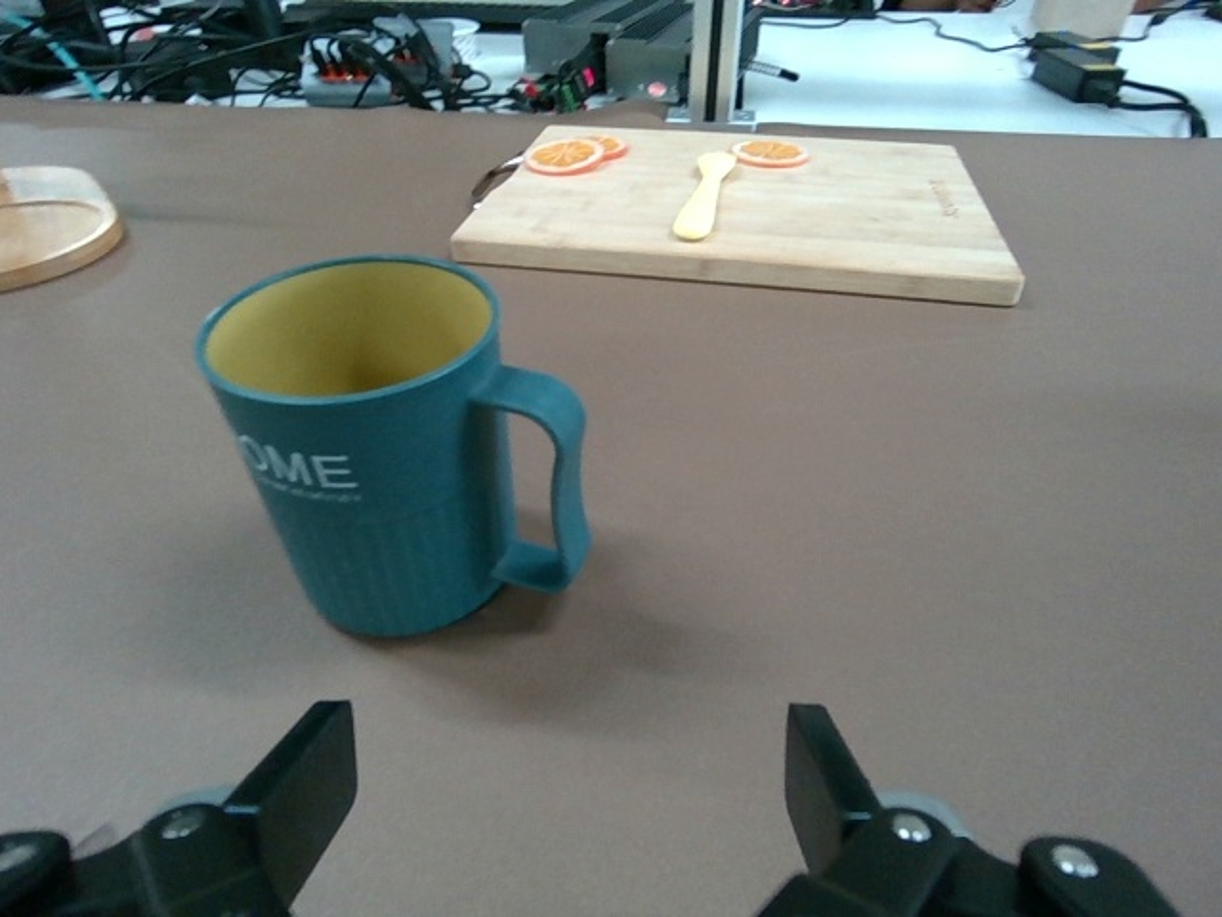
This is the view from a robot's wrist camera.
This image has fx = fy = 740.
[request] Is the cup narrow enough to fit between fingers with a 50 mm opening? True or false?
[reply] false
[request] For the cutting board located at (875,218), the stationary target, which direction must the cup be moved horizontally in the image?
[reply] right
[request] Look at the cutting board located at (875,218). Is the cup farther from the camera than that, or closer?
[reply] closer
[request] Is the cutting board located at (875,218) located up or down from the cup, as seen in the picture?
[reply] up
